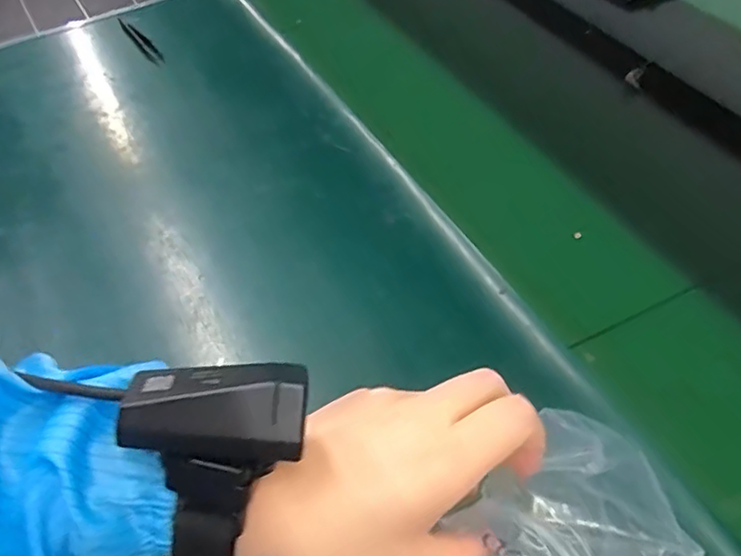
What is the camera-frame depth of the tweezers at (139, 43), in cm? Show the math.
Edge pixels: (120, 18), (160, 64)
Actual size parallel to the image plane ≈ 7.1 cm
Size in pixels = sqrt((160 - 120)^2 + (64 - 18)^2) = 61 px
Focal length ≈ 600 px
Depth = focal length * actual size / size in pixels = 600 * 7.1 / 61 = 69.8 cm
